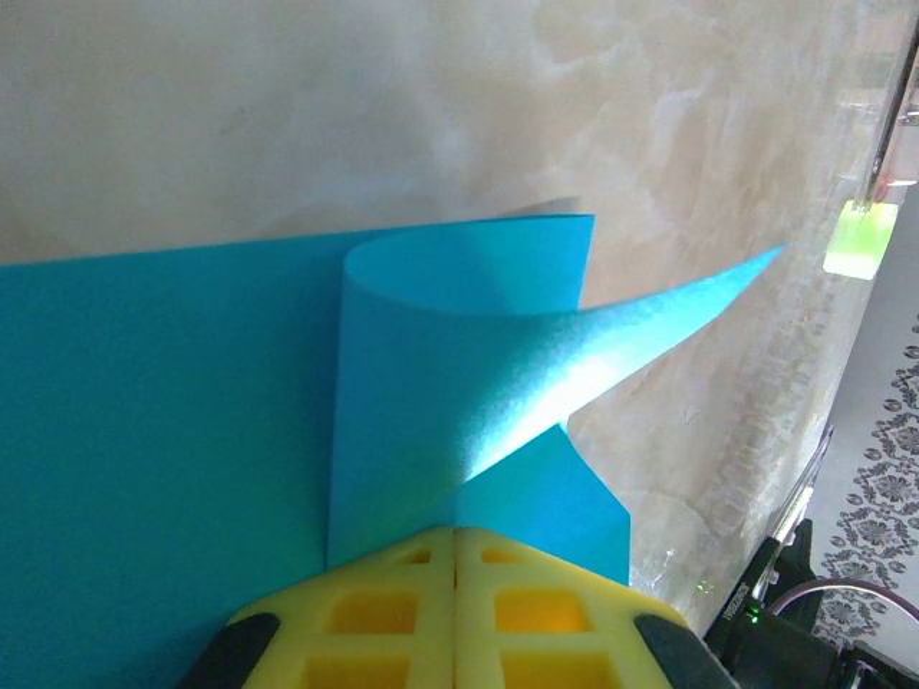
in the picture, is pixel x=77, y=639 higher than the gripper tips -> No.
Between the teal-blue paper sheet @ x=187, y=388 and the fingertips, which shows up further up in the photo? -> The teal-blue paper sheet @ x=187, y=388.
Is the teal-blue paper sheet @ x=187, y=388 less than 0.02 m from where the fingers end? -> No.
